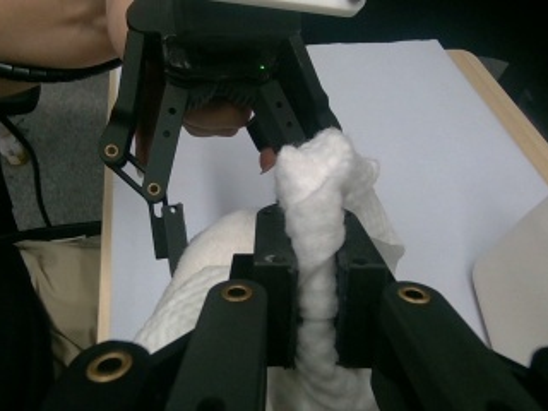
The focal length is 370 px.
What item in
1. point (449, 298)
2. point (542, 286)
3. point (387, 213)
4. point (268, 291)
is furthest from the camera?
point (387, 213)

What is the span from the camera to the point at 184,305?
94 mm

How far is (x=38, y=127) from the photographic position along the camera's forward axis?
1273 mm

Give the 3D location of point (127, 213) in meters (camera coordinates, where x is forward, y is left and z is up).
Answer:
(0.365, 0.145, -0.008)

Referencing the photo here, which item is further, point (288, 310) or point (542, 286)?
point (542, 286)

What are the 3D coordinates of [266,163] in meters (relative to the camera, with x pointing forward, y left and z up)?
(0.213, 0.005, 0.024)

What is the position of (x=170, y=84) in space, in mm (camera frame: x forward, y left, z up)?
(156, 44, 51)

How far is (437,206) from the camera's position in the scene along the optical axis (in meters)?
0.419

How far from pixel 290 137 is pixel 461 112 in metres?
0.445

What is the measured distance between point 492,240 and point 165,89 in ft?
1.256

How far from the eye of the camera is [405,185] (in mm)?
431

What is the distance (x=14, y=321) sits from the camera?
350 mm

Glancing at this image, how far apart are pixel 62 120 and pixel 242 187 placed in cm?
119.1

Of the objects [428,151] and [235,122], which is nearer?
[235,122]

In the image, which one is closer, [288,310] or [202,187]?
[288,310]

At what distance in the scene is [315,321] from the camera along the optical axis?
8.4 centimetres

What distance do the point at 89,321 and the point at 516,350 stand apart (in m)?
0.403

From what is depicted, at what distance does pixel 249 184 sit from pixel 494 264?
0.805 feet

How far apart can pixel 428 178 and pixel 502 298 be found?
6.52 inches

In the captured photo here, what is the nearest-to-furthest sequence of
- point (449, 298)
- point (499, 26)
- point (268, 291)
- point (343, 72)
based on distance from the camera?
1. point (268, 291)
2. point (449, 298)
3. point (343, 72)
4. point (499, 26)

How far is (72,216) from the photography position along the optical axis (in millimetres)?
1097

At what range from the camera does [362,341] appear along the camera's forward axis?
80 millimetres

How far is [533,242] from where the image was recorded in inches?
11.44
